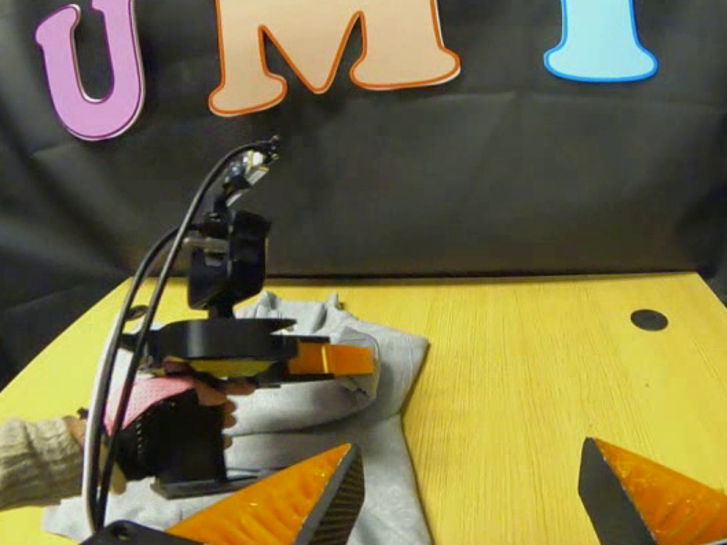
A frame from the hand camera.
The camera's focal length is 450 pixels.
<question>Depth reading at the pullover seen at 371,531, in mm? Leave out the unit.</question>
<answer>315</answer>
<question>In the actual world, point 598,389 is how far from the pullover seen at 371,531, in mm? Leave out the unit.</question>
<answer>297</answer>
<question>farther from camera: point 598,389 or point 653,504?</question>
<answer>point 598,389</answer>
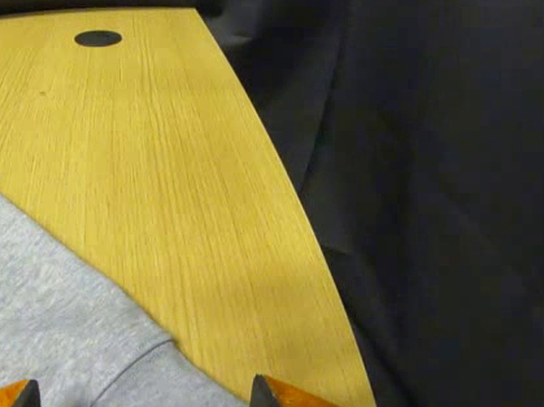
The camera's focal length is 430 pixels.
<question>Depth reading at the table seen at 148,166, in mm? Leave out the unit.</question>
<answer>283</answer>
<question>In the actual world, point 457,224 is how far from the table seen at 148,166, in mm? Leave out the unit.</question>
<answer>469</answer>
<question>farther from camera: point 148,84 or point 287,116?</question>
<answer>point 287,116</answer>
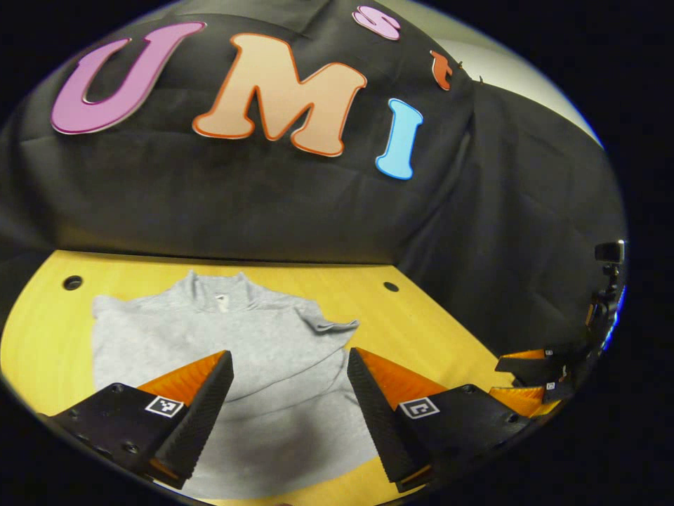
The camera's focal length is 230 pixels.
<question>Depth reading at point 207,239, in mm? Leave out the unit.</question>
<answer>419</answer>
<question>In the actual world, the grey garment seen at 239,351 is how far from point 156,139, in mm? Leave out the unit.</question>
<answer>443</answer>
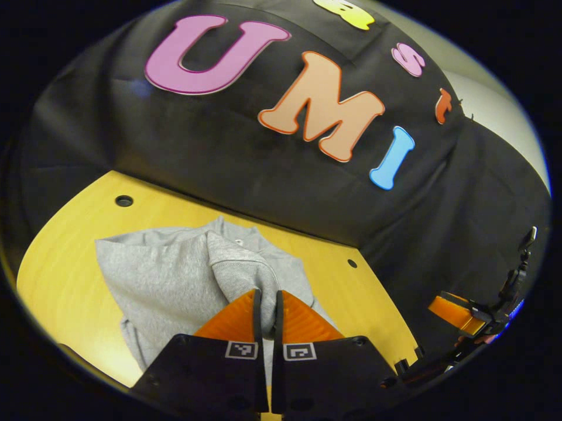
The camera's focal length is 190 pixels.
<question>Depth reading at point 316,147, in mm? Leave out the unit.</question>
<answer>484</answer>
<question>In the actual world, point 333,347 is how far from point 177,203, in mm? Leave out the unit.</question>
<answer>523</answer>
